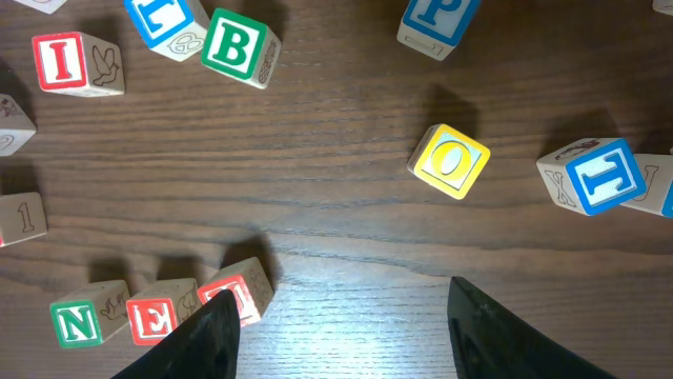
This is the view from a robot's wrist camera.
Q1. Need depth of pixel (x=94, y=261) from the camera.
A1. 23.5 centimeters

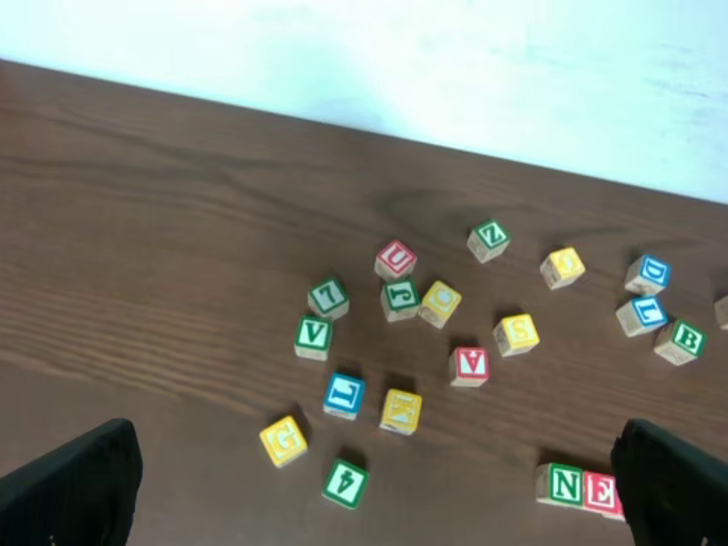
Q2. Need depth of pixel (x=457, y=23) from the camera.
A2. 46.4 centimeters

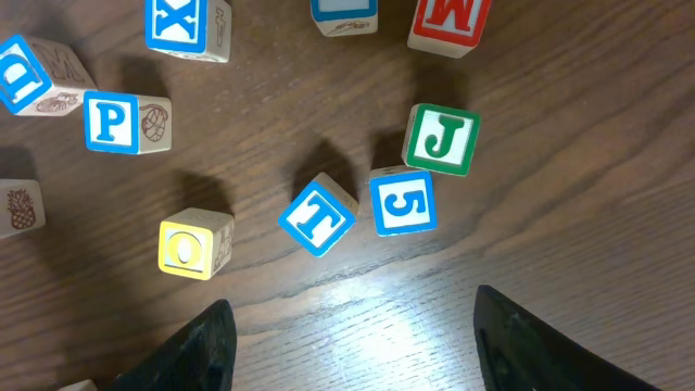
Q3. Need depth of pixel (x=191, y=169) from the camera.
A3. 21.2 centimeters

